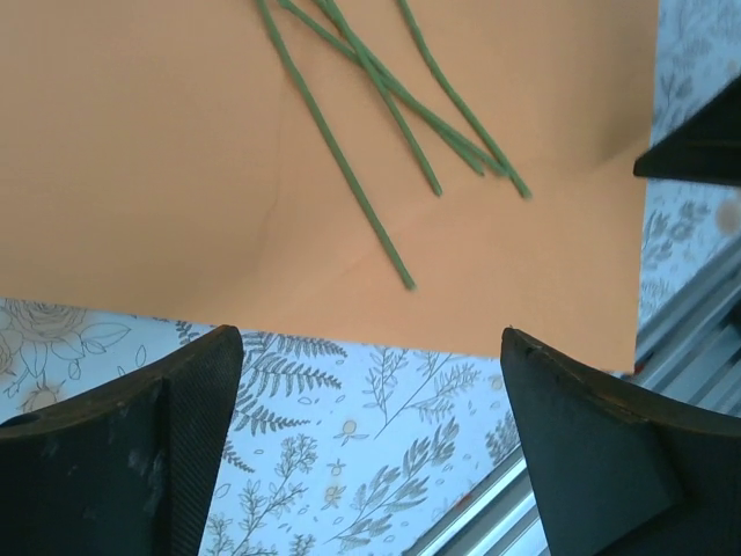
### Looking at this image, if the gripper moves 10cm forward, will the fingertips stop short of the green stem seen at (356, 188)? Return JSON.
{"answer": true}

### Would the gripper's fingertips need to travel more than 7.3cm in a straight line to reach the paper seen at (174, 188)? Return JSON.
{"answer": true}

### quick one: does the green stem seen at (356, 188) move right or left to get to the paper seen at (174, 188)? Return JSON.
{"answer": "left"}

